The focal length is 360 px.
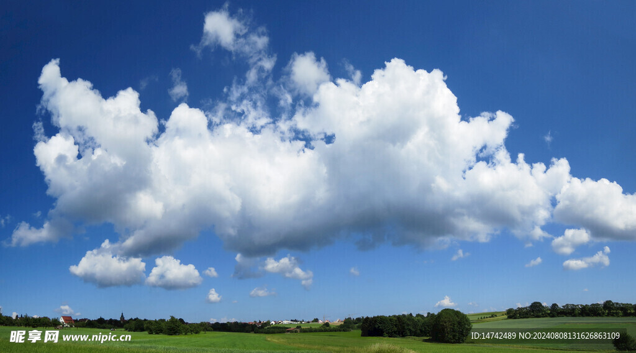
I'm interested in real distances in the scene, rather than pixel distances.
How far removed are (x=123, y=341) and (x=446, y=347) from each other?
221ft

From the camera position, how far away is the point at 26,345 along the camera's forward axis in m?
41.8

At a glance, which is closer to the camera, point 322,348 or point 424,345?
point 322,348

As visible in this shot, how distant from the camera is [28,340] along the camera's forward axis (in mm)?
52719

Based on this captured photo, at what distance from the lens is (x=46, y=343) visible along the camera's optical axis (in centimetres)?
4522

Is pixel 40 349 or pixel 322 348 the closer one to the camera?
pixel 40 349

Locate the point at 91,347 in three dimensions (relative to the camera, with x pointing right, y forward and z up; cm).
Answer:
(-2884, 4547, -2172)

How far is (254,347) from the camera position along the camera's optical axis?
225ft

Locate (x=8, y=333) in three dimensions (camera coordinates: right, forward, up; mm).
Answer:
(-64745, 74625, -32795)

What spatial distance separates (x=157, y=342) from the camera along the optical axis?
73438 mm

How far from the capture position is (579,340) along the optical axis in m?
74.8

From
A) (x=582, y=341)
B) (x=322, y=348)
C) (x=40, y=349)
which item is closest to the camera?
(x=40, y=349)

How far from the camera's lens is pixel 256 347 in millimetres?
67125

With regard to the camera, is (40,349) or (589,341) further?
(589,341)

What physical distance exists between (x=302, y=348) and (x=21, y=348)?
121ft

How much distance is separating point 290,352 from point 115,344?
94.5 ft

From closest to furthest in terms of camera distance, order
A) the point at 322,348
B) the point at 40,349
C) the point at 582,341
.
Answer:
1. the point at 40,349
2. the point at 322,348
3. the point at 582,341

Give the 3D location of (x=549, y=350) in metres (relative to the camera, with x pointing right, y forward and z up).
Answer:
(41.03, 63.28, -30.89)

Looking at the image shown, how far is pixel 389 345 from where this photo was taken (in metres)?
50.4

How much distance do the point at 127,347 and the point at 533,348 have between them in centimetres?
6983

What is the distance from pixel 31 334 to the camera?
6122cm

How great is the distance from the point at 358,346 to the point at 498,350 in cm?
2529

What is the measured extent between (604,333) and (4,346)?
10554 centimetres
